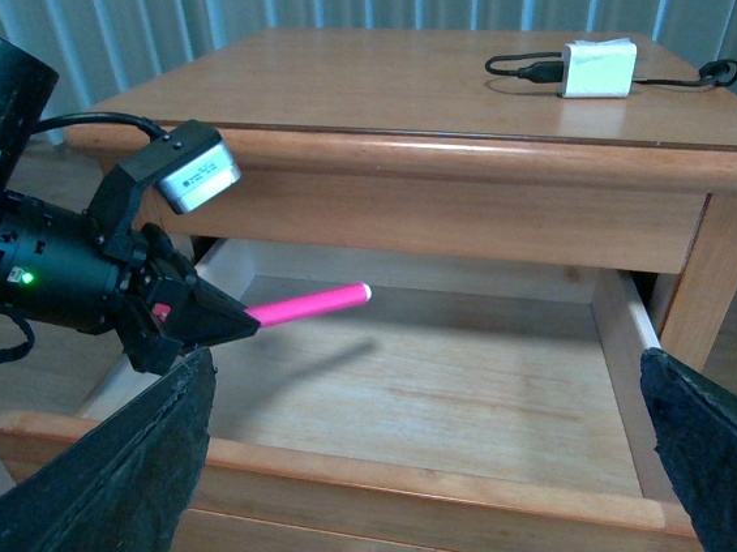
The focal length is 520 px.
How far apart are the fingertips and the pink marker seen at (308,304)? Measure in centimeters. 25.7cm
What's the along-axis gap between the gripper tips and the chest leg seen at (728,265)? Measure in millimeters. 208mm
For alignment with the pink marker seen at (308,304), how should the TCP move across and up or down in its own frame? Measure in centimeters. left: 5.5cm, then down: 14.1cm
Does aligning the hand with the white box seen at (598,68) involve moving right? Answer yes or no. yes
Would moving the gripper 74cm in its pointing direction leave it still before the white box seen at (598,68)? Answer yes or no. no
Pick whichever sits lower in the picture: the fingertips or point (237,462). point (237,462)
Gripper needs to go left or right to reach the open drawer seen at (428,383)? right
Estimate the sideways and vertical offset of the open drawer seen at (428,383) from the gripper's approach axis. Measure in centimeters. right: 3.2cm, then down: 23.0cm
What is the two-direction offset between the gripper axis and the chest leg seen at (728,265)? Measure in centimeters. right: 22.0cm, then down: 10.9cm
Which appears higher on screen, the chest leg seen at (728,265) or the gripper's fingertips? the chest leg seen at (728,265)
